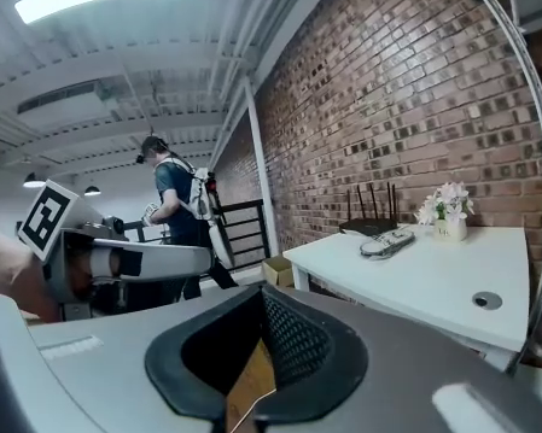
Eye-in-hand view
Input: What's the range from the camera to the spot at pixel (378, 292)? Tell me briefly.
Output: It's about 40.0 cm away.
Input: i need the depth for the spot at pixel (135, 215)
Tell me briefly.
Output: It's about 416.3 cm away.
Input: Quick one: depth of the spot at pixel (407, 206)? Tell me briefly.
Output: 81.7 cm or so.
